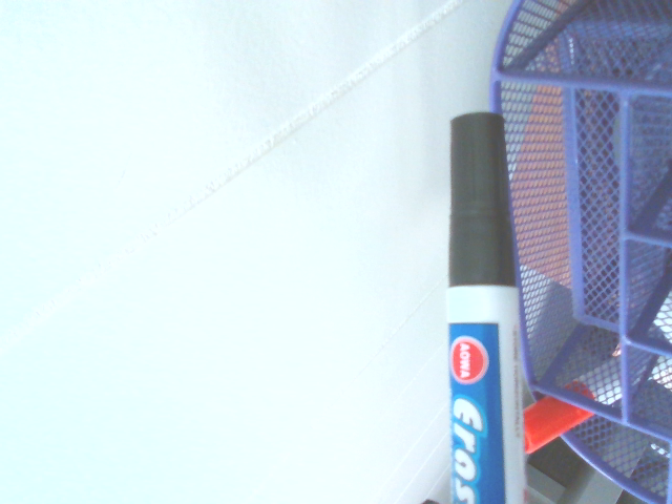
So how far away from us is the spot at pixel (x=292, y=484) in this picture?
0.351 metres

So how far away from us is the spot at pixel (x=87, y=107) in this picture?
0.158 metres

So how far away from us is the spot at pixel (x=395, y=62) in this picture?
0.250 metres

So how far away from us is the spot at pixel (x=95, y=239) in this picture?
0.176 metres

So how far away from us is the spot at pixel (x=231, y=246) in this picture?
0.223 metres

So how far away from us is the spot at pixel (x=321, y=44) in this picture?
0.213 metres

